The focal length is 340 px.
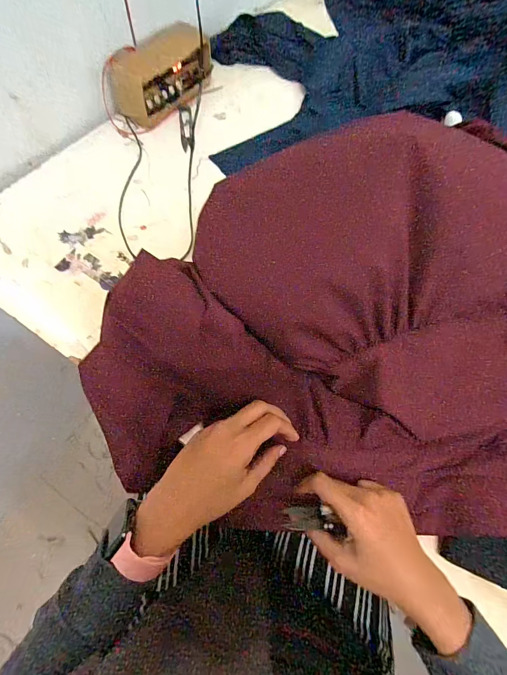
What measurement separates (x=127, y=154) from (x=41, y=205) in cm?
16.0

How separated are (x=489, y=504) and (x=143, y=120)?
0.733 m

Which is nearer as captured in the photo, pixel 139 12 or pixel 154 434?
pixel 154 434

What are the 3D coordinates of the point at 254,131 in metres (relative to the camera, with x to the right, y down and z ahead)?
(0.002, -0.367, 0.599)

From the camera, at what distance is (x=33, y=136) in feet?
1.691

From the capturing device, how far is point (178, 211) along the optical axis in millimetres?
514

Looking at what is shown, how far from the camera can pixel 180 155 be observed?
1.838 ft

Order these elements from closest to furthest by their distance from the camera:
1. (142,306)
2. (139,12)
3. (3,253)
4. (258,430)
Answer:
1. (258,430)
2. (142,306)
3. (3,253)
4. (139,12)

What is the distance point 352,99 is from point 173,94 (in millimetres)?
322

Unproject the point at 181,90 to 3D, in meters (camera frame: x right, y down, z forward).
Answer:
(-0.128, -0.440, 0.599)

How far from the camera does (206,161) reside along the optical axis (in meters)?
0.558

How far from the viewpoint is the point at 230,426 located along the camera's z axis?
0.306 metres

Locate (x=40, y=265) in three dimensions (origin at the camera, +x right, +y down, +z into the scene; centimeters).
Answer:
(-29.2, -9.9, 46.2)

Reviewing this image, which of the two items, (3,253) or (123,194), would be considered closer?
(3,253)

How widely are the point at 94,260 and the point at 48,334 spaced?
0.120 metres

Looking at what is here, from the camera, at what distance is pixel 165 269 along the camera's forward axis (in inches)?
14.40

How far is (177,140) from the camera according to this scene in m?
0.573

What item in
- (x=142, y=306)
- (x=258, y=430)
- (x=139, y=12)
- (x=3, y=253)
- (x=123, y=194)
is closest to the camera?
(x=258, y=430)

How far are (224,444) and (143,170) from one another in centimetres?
46.5

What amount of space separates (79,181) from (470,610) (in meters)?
0.707

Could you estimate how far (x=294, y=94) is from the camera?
0.629m

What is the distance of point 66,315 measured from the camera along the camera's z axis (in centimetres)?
43.5

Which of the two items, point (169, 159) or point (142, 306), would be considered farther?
point (169, 159)
